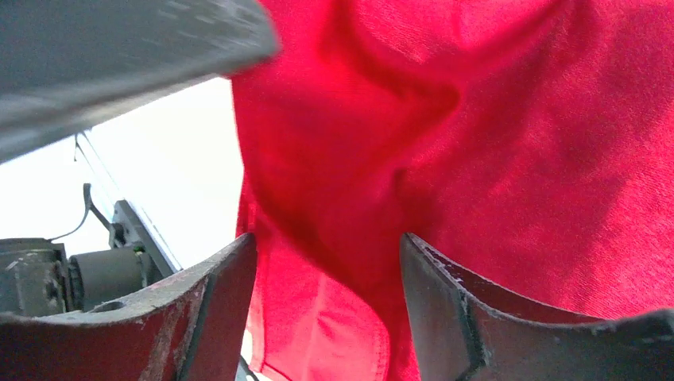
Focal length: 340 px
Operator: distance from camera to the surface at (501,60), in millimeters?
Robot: Maybe 119 mm.
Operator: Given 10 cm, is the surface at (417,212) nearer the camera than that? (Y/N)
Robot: N
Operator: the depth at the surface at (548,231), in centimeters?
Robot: Somewhere near 12.2 cm.
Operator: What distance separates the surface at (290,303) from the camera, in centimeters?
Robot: The surface at (290,303) sits about 19.1 cm away.
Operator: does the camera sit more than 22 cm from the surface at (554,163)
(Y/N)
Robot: N
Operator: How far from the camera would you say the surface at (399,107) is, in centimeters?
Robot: Approximately 14.1 cm.
